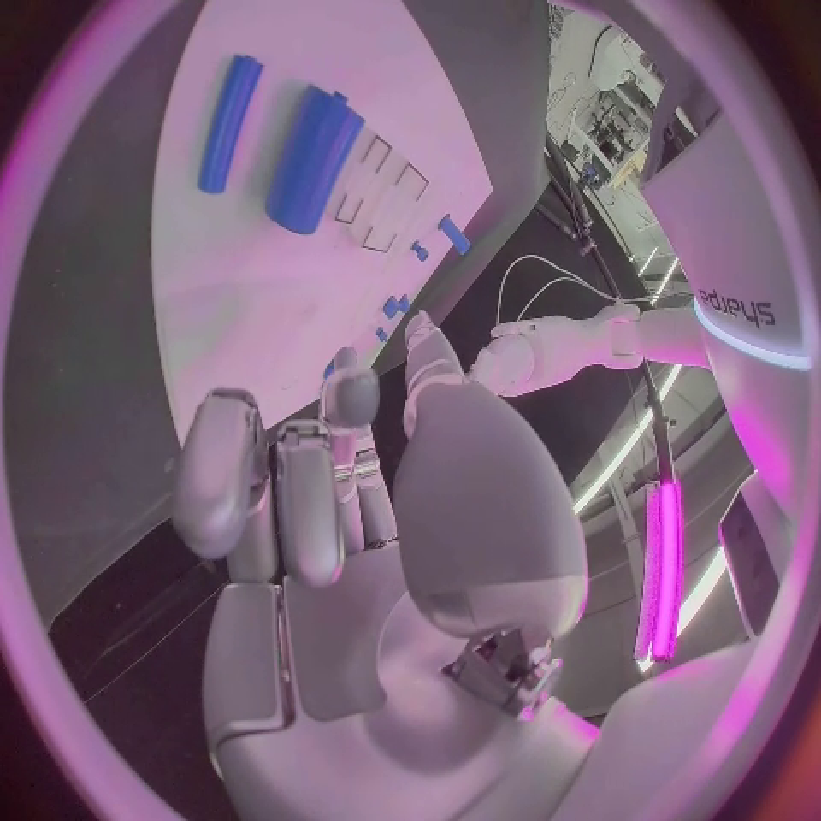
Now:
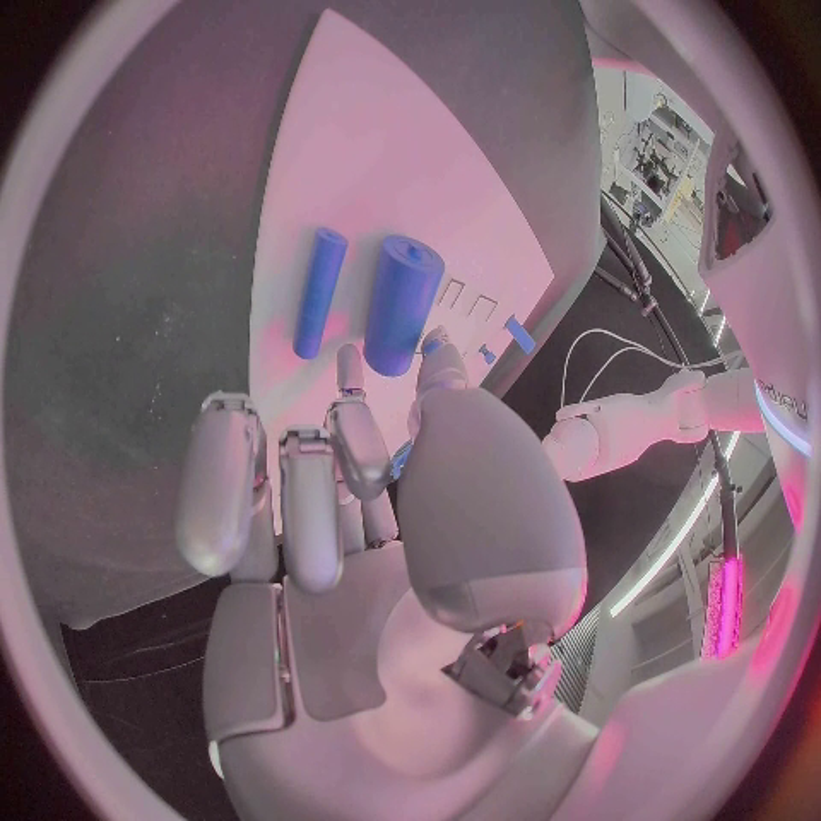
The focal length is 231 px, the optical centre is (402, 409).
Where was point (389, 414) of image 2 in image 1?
[314, 308]
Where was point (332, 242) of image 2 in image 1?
[249, 61]
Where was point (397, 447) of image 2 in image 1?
[327, 357]
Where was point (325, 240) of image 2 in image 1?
[242, 59]
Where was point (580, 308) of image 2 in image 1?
[519, 241]
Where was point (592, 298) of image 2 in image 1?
[533, 231]
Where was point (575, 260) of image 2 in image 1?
[516, 183]
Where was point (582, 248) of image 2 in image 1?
[524, 173]
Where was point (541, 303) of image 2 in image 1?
[478, 218]
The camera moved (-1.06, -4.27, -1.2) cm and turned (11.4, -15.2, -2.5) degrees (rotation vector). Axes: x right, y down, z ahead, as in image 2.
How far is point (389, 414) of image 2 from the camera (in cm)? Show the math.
Match in image 1: (314, 308)
Lens distortion: too large to triangulate
Estimated depth ~ 25.3 cm
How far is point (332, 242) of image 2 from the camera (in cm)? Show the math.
Match in image 1: (249, 61)
Lens distortion: too large to triangulate
Estimated depth ~ 7.8 cm
